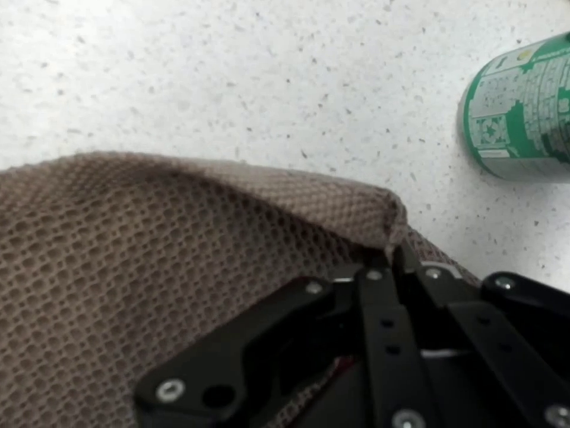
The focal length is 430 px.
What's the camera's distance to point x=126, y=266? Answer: Roughly 16.0 centimeters.
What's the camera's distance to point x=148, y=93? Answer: Roughly 15.7 centimeters.
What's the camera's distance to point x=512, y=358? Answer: Roughly 8.3 centimeters.
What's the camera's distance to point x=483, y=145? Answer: Roughly 17.6 centimeters.
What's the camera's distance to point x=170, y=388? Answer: Roughly 8.5 centimeters.
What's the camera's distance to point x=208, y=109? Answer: Roughly 16.3 centimeters.
